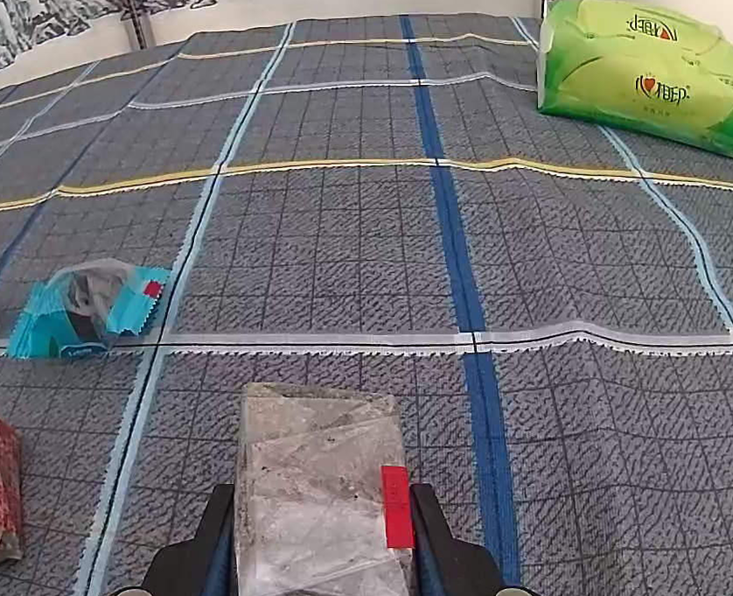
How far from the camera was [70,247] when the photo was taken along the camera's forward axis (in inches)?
8.70

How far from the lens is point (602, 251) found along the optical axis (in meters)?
0.194

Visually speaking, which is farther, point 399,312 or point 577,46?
point 577,46

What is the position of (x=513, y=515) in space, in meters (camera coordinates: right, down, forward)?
(0.038, 0.053, 0.123)

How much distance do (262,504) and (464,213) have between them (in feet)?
0.499

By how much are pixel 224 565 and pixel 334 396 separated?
1.78 inches

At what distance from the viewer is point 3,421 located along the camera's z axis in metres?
0.151

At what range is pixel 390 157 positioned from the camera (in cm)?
25.2

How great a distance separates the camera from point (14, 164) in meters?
0.308

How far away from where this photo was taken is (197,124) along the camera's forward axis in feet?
0.991

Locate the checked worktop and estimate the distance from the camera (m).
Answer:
[624,424], 0.139 m

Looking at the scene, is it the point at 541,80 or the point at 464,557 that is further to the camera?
the point at 541,80

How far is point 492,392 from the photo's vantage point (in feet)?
0.494

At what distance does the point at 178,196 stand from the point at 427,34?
277 mm

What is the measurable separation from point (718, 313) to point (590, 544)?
0.354 feet

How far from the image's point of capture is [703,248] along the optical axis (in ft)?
0.641

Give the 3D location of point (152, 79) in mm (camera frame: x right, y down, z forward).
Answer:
(-167, -182, 387)

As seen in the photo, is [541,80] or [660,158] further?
[541,80]
